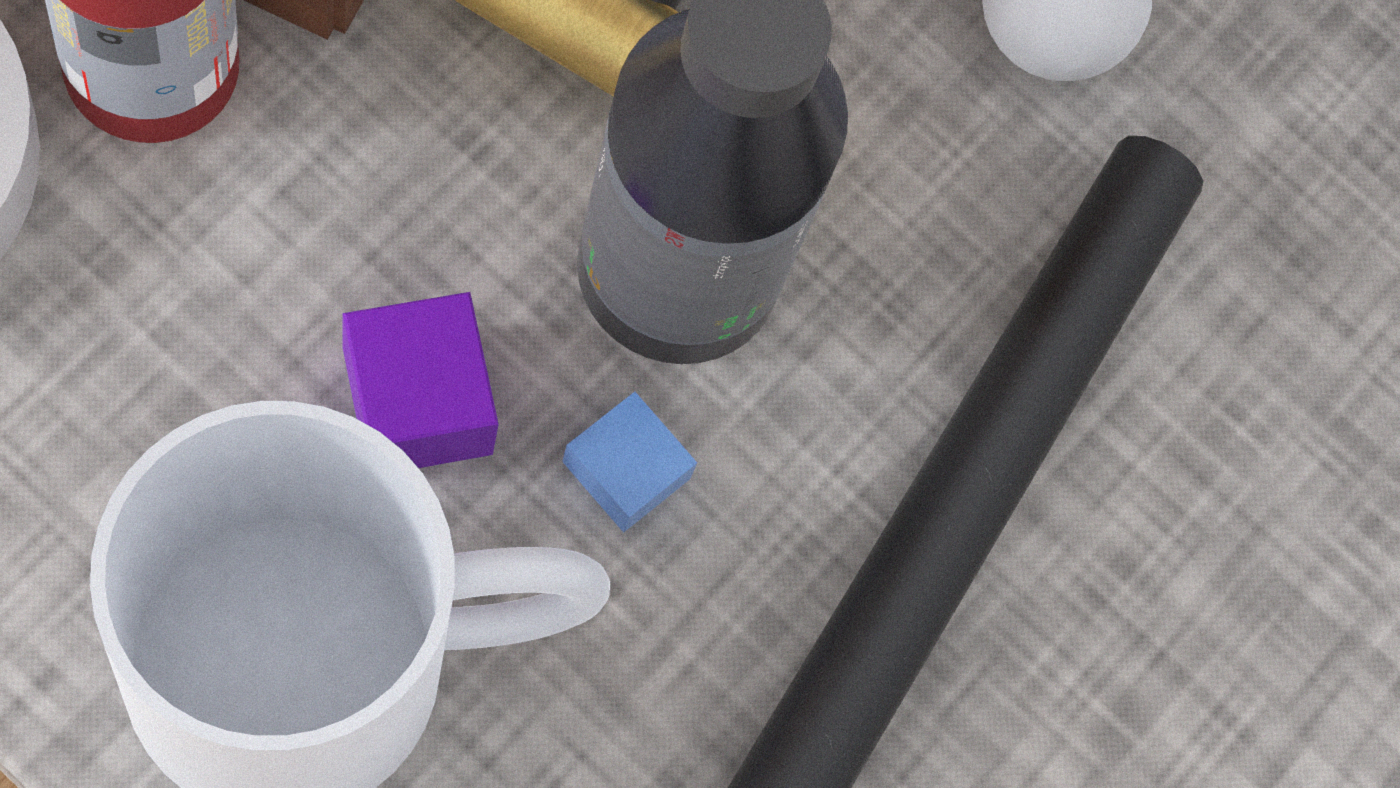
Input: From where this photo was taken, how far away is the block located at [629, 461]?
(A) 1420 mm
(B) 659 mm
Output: (B)
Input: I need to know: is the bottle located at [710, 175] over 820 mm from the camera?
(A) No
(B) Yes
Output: (A)
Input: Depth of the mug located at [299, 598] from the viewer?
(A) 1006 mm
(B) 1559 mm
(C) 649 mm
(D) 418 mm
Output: (C)
